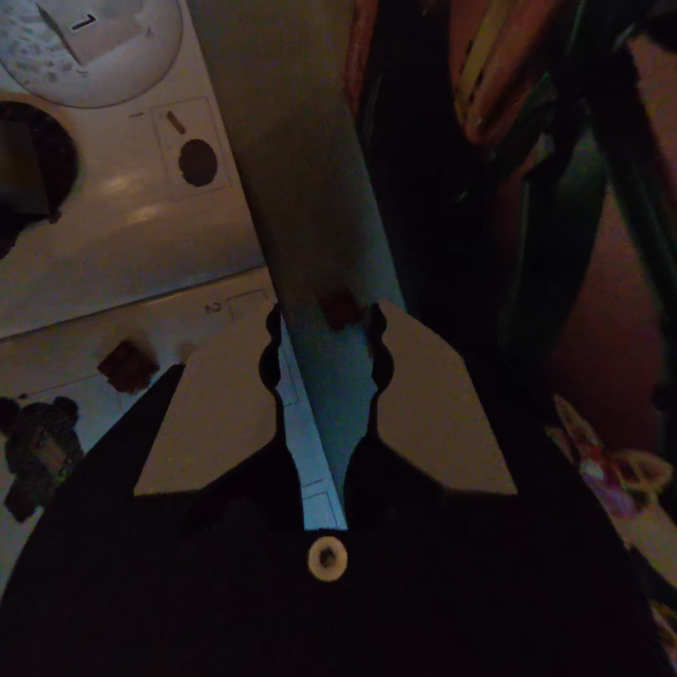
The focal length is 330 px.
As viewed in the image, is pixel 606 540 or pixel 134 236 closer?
pixel 606 540

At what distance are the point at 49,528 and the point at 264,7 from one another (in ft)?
0.759

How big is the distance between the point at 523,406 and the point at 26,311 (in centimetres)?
19.3

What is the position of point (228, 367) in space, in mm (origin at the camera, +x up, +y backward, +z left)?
(-8, -91, 30)

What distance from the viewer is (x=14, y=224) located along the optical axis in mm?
142

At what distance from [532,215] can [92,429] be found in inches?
6.87

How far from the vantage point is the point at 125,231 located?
0.147m

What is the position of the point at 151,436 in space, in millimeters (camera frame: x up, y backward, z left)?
(-21, -72, 41)

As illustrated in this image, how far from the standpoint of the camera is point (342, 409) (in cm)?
15.3

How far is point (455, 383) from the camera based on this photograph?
0.087 m

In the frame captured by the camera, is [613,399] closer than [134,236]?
Yes

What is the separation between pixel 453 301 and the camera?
11.1 cm

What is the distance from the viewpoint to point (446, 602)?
0.152ft

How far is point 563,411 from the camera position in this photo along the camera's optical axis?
7.4 cm

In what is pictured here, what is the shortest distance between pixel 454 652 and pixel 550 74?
87 millimetres

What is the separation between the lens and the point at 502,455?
70 millimetres

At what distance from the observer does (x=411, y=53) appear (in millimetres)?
96

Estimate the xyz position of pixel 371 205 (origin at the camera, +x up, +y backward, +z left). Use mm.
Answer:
(66, -163, -16)

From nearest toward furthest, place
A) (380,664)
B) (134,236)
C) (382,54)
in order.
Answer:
(380,664)
(382,54)
(134,236)

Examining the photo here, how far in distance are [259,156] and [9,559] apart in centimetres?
20.3

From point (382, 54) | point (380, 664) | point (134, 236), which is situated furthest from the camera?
point (134, 236)

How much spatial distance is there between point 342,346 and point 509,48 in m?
0.114
